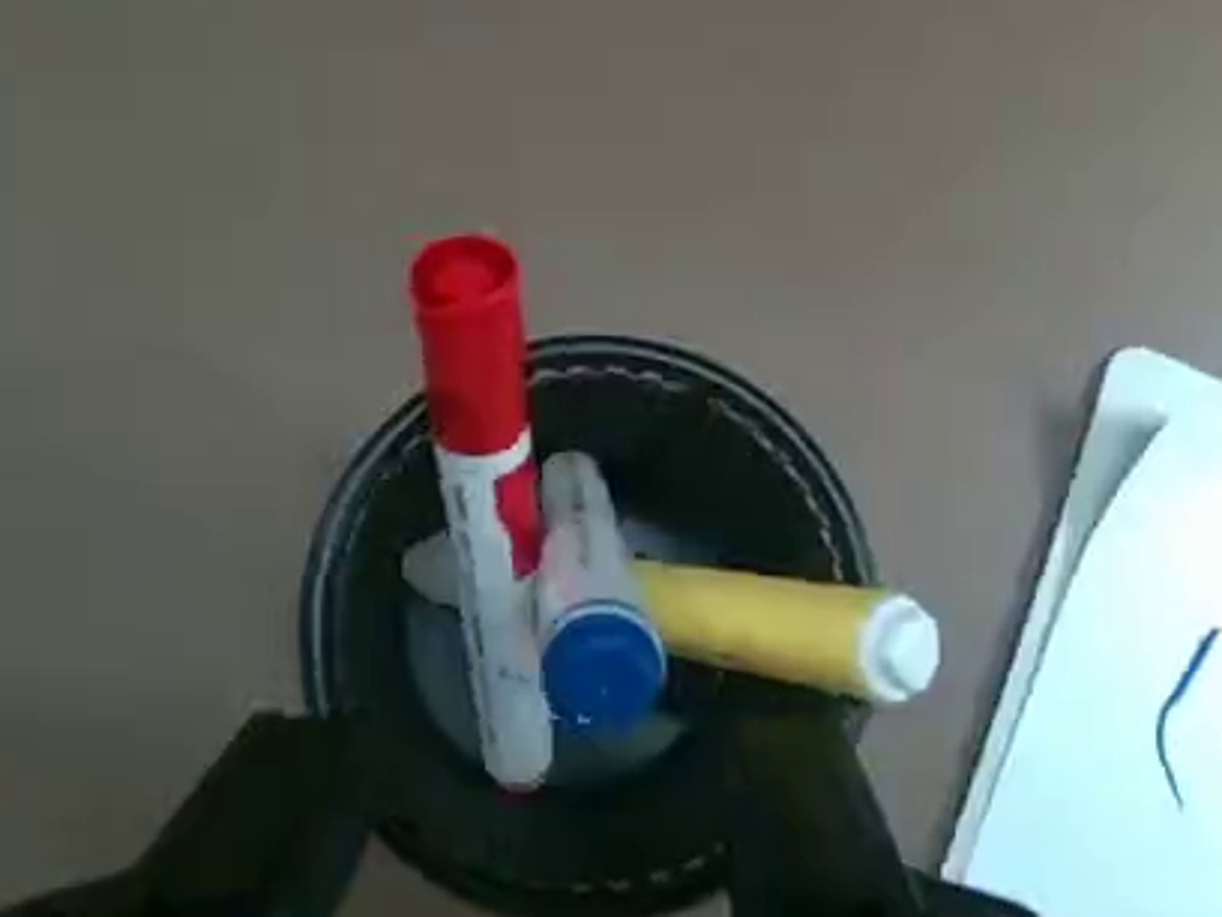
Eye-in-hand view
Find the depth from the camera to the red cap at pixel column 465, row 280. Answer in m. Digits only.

0.154

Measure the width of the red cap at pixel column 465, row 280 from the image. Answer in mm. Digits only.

13

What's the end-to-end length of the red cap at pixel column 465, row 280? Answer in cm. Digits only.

3.2

